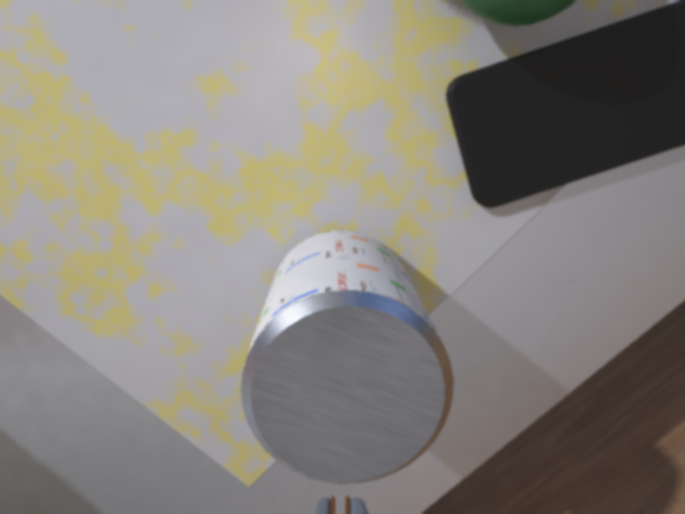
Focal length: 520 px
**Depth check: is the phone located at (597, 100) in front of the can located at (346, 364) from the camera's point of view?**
No

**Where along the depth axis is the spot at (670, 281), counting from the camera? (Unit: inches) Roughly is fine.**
About 11 in

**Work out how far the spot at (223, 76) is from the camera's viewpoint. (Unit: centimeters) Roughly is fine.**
About 25 cm

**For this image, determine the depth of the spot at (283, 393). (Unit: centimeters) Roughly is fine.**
About 18 cm

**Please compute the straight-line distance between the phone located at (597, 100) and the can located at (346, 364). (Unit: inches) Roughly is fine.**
About 7 in

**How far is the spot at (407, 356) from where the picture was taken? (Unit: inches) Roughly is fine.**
About 7 in

